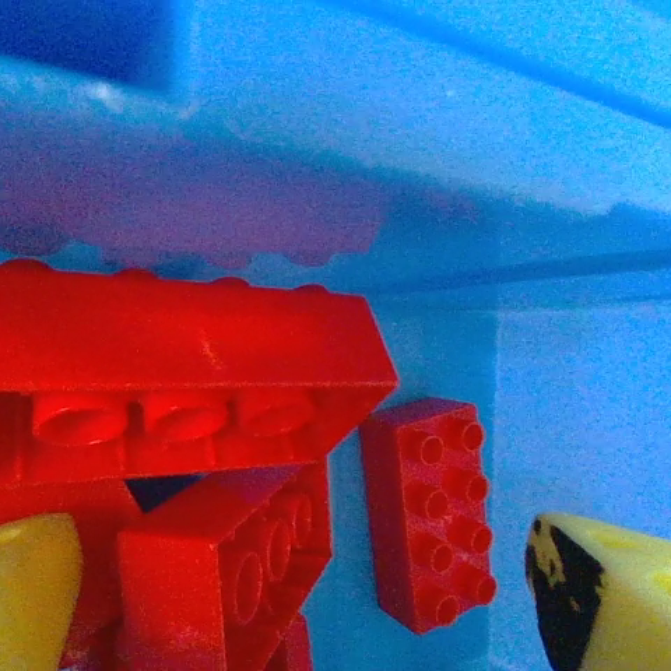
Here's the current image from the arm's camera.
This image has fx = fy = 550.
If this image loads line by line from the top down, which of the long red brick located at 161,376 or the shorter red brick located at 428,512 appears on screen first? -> the long red brick
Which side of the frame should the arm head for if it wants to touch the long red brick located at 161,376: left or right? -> left
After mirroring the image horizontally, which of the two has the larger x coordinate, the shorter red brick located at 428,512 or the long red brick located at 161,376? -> the long red brick
